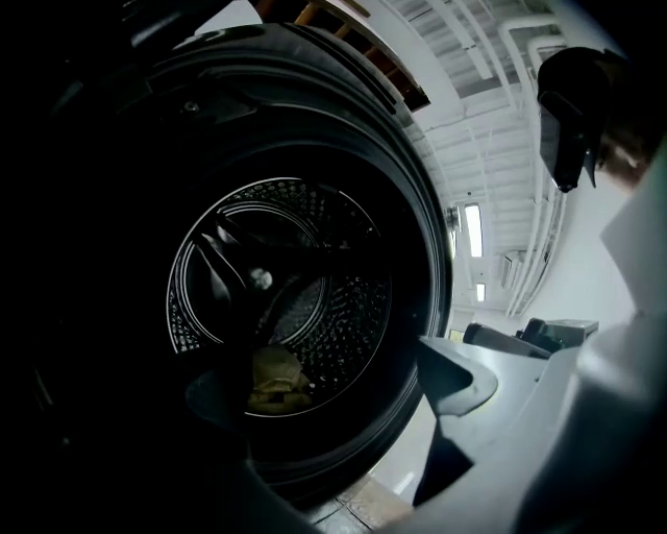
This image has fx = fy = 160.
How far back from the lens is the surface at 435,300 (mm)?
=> 245 mm
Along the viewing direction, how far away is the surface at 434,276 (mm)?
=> 239 mm
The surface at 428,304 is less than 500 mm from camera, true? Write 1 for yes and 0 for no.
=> 1
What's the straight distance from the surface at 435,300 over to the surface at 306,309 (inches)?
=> 16.9 in
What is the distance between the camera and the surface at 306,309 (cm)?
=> 55.6 cm
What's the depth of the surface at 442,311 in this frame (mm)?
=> 269 mm
